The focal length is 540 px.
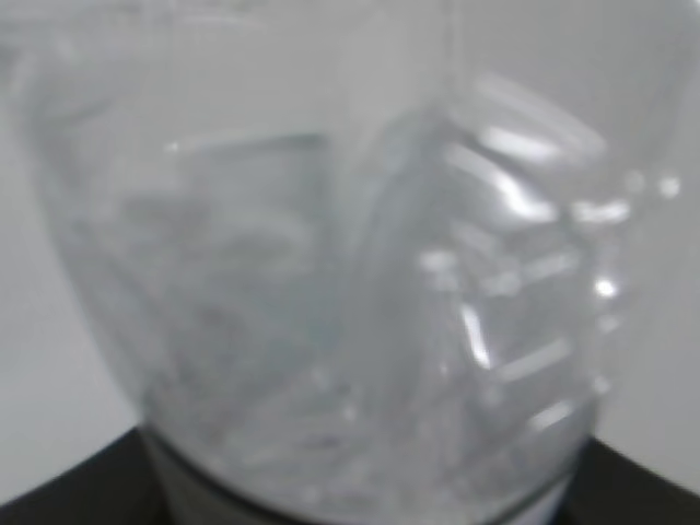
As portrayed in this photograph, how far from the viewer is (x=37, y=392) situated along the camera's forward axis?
0.369 m

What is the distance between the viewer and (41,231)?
0.366 m

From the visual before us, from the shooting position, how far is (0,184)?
1.115ft

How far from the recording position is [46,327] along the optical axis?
14.77 inches

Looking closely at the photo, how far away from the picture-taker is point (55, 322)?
1.255 feet

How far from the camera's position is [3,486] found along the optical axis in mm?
343

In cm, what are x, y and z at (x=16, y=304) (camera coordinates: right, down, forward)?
(-21.8, 4.0, 35.2)

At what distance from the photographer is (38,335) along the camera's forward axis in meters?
0.369

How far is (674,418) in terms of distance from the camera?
0.339 meters

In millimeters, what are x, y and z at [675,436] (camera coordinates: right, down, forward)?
(201, 120, 335)

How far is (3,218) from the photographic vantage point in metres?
0.341

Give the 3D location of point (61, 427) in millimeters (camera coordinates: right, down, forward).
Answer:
(-210, 133, 391)
